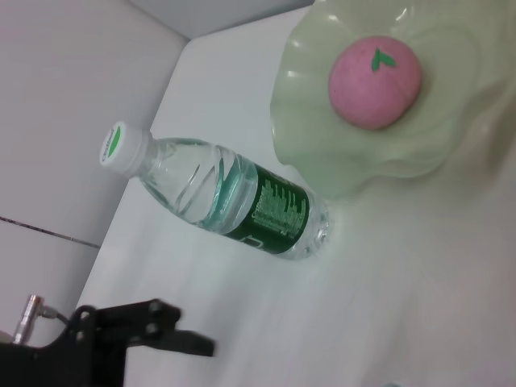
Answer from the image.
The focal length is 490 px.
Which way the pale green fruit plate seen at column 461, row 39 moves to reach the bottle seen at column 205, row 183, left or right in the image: left.
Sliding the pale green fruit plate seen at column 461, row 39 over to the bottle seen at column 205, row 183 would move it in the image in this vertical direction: down.
